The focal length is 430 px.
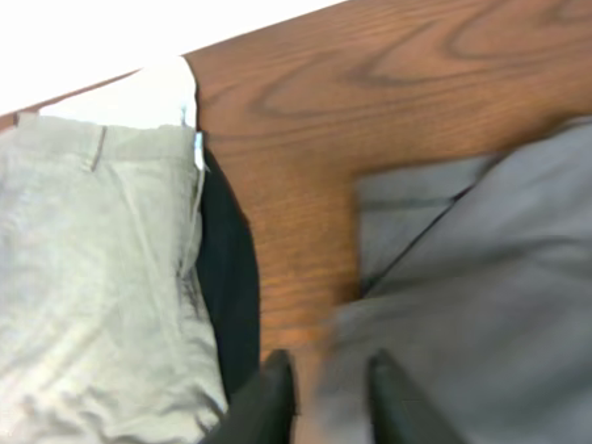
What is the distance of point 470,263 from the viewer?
0.320 meters

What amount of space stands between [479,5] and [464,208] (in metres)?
0.234

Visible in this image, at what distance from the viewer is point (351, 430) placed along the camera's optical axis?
0.314 metres

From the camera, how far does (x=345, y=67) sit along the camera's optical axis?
1.445 ft

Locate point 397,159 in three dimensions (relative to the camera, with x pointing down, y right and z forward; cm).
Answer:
(-5.9, 9.5, 39.4)

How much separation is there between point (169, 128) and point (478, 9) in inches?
13.34

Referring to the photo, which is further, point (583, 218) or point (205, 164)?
point (205, 164)

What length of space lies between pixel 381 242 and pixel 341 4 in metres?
0.277

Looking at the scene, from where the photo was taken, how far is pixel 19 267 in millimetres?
422

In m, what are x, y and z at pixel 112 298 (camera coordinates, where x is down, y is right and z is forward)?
(0.067, -0.159, 0.386)

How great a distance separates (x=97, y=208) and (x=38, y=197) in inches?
2.84

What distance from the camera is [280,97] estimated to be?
0.447 meters

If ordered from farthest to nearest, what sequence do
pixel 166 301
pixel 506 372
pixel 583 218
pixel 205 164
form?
pixel 205 164 > pixel 166 301 > pixel 583 218 > pixel 506 372

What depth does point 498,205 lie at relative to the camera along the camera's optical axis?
327 millimetres

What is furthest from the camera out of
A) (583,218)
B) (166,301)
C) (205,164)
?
(205,164)

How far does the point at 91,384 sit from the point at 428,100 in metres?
0.394

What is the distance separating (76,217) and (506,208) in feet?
1.262

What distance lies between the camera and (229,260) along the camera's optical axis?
0.389 m

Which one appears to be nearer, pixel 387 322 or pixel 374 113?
pixel 387 322

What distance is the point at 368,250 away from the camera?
0.374 metres

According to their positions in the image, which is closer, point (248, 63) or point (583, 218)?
point (583, 218)

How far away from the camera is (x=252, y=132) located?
1.448ft

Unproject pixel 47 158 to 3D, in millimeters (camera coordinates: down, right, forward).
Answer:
(-65, -251, 452)
